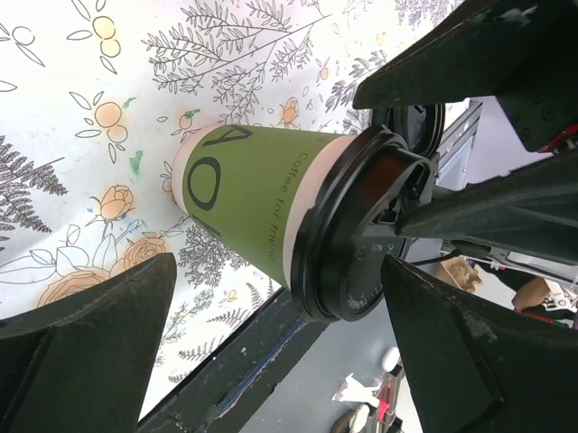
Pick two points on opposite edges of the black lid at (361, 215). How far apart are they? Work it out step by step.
Physical size ≈ 7.9 cm
Endpoints: (315, 319), (397, 135)
Size in the image = √((397 − 315)² + (319 − 135)²) = 201 px
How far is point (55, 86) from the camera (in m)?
0.145
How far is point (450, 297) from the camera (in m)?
0.096
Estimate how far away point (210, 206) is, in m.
0.171
